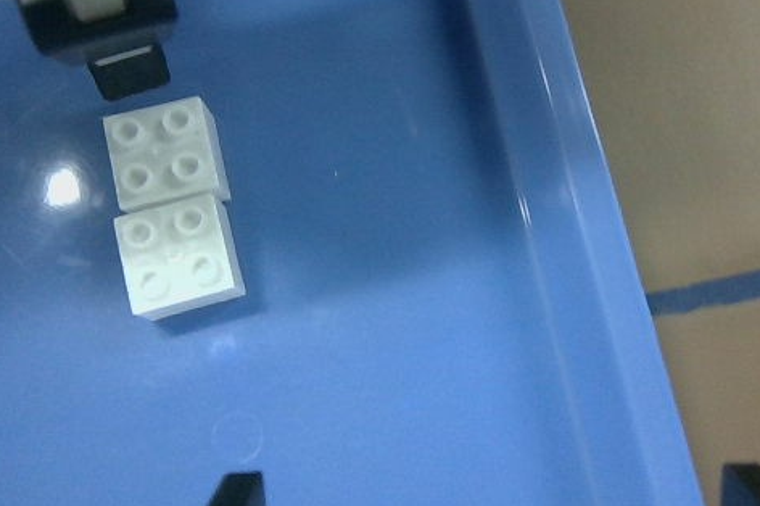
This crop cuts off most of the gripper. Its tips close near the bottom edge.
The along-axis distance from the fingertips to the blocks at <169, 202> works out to 9.3 centimetres.
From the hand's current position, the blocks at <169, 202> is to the left.
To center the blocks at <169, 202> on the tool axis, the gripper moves 9.9 centimetres to the left and 5.2 centimetres up.
